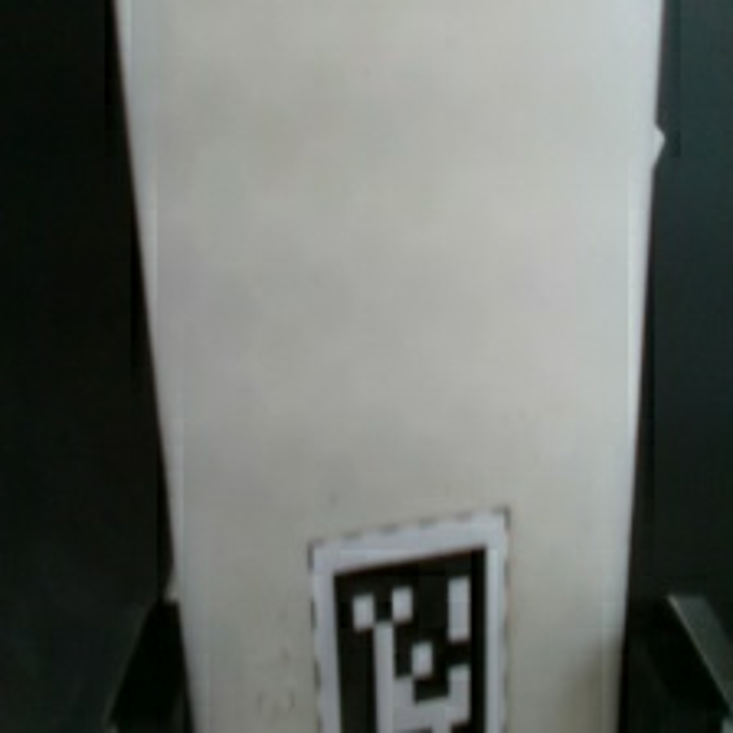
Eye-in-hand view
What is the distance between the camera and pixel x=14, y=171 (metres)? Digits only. 0.207
